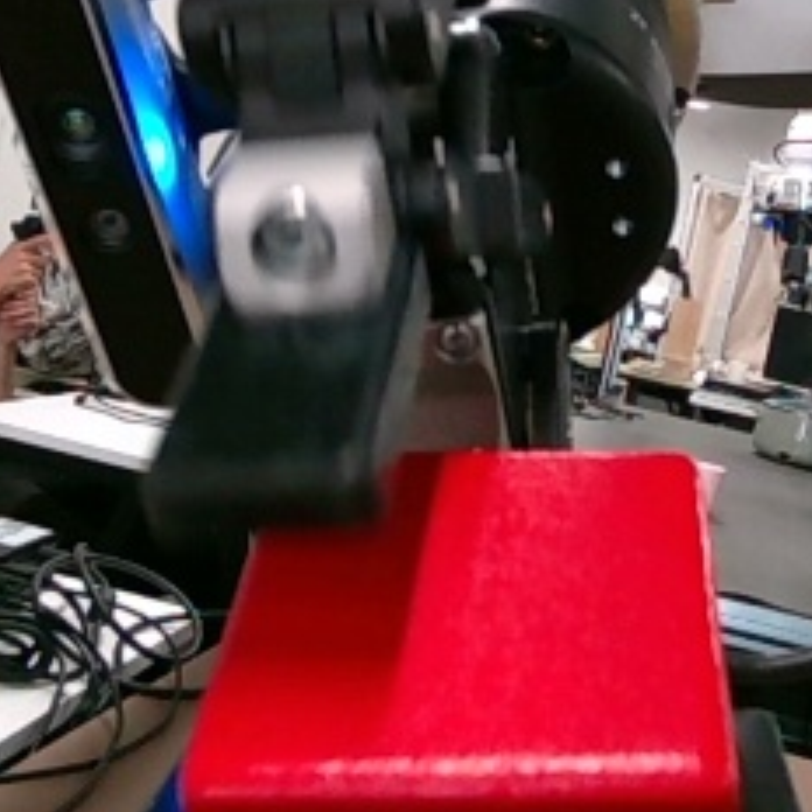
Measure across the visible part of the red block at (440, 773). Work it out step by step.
Physical size ≈ 4.6 cm
Edges: (183, 773), (733, 773)
Apparent size = 733 − 183 = 550 px
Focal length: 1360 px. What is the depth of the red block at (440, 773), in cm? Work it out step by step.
Distance = focal length × physical size ÷ apparent size = 1360 × 4.6 ÷ 550 = 11.4 cm
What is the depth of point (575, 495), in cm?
14.0
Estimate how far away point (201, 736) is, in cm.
11.6
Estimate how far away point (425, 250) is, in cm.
15.7
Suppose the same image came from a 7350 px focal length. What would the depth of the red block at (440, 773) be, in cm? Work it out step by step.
Distance = focal length × physical size ÷ apparent size = 7350 × 4.6 ÷ 550 = 61.5 cm
